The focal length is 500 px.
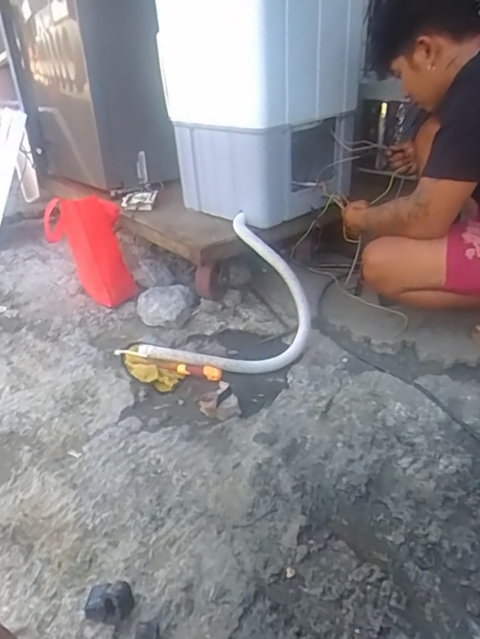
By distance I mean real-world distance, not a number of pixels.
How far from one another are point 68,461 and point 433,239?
2.841 feet

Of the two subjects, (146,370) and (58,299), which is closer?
(146,370)

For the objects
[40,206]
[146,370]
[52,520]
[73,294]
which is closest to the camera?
[52,520]

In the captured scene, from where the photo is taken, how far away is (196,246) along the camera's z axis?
134.7cm

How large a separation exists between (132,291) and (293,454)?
2.782 feet

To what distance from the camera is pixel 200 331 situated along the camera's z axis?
141.0cm

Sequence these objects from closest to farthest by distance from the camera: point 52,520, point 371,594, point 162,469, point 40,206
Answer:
point 371,594 < point 52,520 < point 162,469 < point 40,206

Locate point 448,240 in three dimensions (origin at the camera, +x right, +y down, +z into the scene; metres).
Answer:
(0.441, -0.166, 1.046)

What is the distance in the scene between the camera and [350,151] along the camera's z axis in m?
1.430

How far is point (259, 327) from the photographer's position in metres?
1.410

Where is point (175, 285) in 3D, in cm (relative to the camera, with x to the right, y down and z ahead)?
(-19.5, -10.2, 150.3)

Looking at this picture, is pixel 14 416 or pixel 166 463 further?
pixel 14 416

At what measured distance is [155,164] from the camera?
5.616ft

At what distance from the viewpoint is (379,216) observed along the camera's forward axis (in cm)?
110.9

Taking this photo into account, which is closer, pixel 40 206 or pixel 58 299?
pixel 58 299

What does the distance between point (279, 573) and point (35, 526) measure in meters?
0.434

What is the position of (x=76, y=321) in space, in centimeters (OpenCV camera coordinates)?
(-49.5, 0.5, 149.6)

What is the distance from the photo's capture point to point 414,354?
1229mm

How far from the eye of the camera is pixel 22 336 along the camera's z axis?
55.97 inches

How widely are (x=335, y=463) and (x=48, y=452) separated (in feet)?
1.895

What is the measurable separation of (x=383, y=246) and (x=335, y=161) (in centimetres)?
46.7

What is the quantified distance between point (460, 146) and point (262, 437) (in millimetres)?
681

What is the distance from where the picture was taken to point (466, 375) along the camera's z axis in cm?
116.2
